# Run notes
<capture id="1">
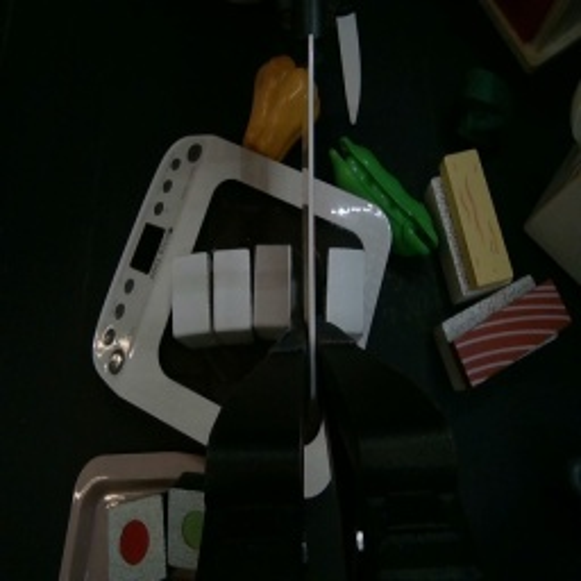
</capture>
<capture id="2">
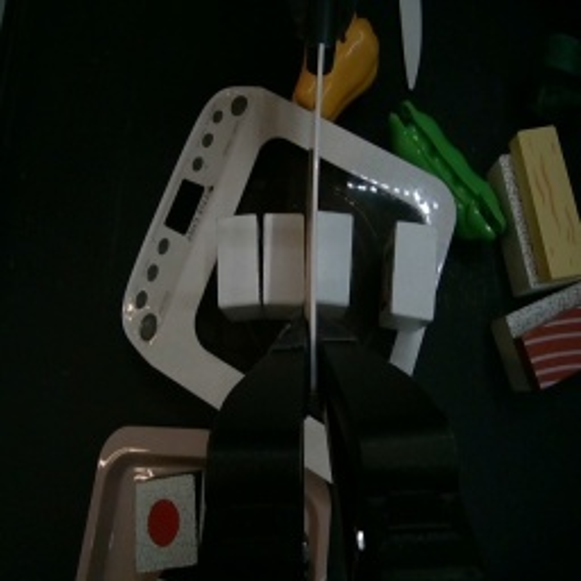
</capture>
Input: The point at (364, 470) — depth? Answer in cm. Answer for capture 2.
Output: 7.2 cm
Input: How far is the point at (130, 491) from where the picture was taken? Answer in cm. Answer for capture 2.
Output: 23.6 cm
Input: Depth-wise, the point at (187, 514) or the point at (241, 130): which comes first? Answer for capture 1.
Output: the point at (187, 514)
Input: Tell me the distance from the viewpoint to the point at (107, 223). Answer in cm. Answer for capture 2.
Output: 26.8 cm
